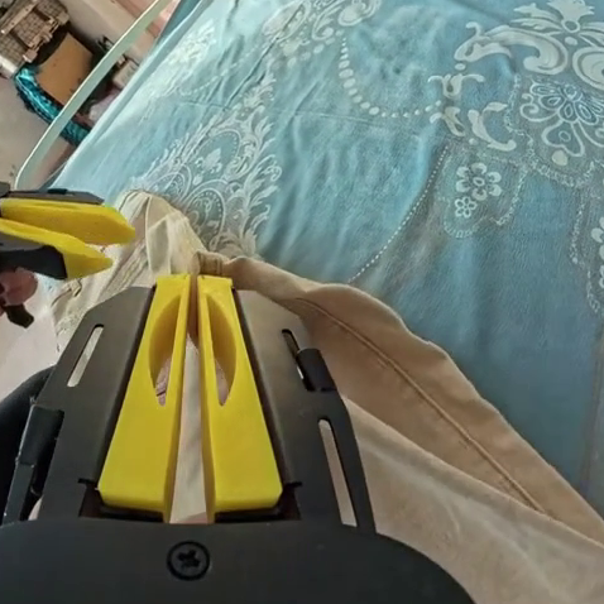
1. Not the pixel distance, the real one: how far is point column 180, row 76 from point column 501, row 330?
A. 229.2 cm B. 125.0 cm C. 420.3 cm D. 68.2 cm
D
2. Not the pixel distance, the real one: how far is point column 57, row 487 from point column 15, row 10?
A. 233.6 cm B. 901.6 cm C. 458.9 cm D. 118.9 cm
A
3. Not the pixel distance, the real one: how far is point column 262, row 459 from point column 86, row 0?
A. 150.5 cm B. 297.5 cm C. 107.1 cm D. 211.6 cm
D
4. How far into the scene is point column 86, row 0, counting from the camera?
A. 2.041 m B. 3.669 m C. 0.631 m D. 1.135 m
D
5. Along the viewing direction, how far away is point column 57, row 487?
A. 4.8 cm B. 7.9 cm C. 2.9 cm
A
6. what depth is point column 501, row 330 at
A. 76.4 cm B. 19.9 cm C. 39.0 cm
B
